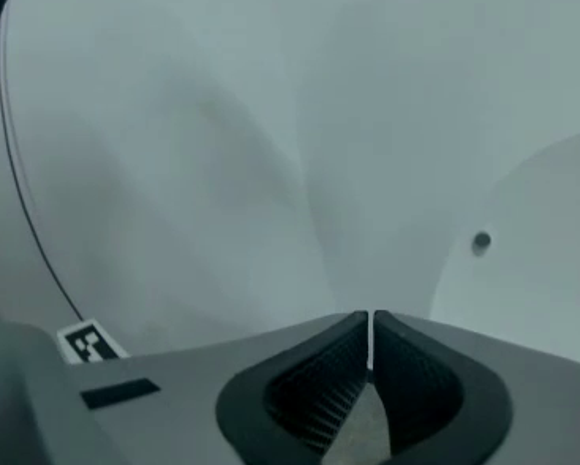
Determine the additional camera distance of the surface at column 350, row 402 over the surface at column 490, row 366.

Approximately 0.046 meters.

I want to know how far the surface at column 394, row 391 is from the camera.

Approximately 0.087 meters.

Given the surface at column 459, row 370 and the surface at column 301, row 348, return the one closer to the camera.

The surface at column 459, row 370.

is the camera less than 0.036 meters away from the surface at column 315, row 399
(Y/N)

N.

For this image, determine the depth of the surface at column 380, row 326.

Approximately 0.094 meters.

